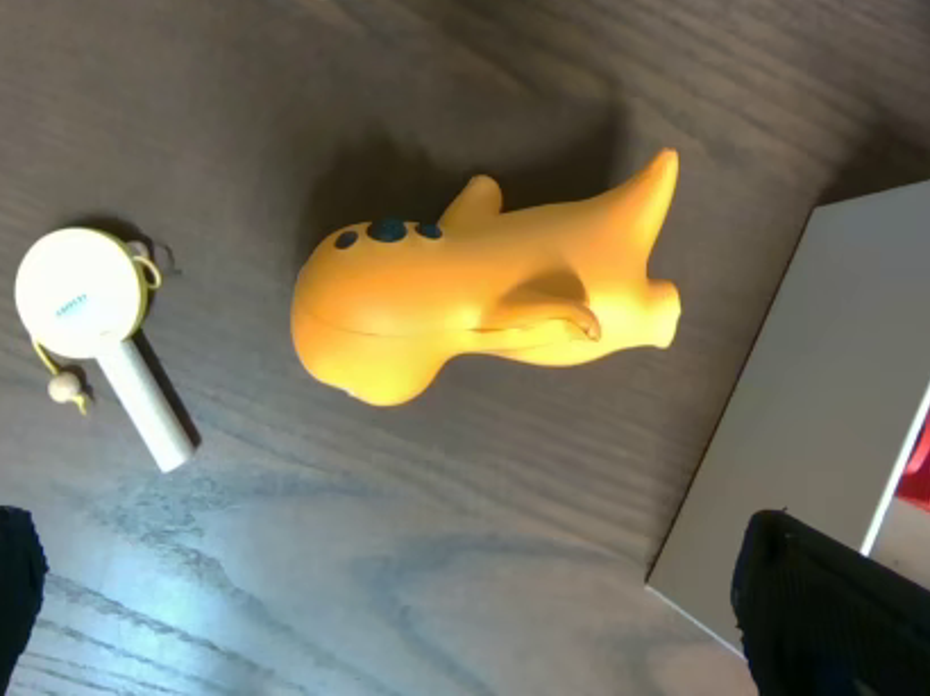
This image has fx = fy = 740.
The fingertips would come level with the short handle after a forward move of 17.2cm.
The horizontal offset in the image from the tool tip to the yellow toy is 4.8cm to the right.
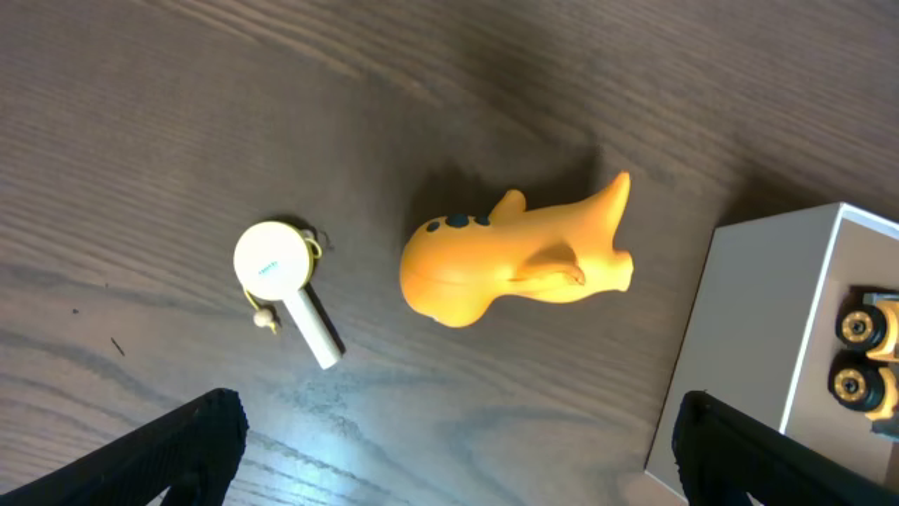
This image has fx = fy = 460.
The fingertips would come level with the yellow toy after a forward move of 16.1cm.
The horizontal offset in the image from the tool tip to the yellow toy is 4.7cm to the right.
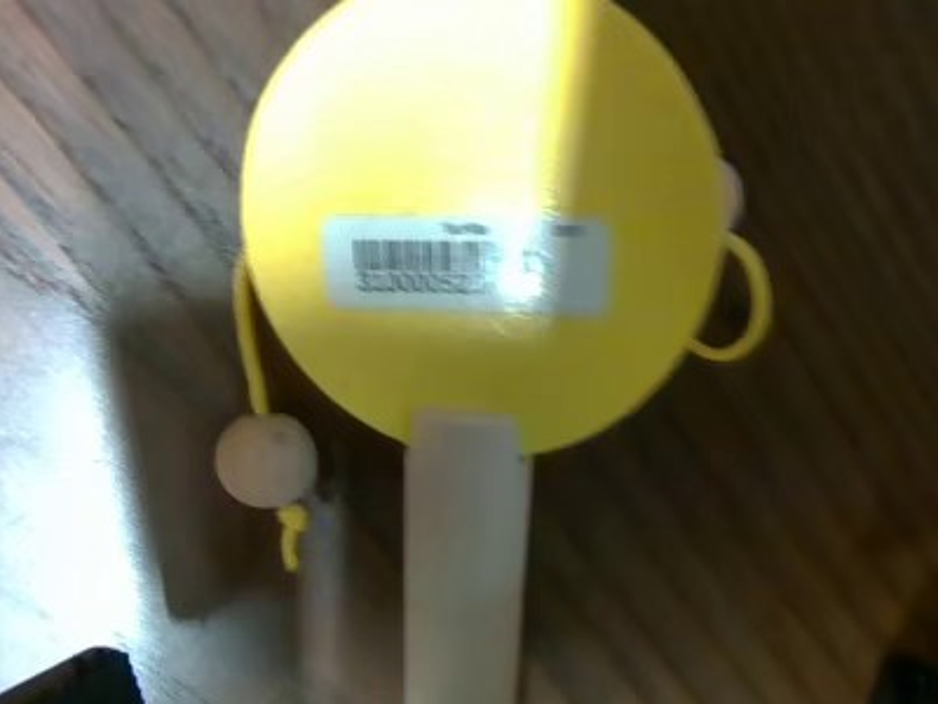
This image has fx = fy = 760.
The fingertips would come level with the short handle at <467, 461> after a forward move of 0.6cm.
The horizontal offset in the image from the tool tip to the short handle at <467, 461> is 0.2cm to the left.
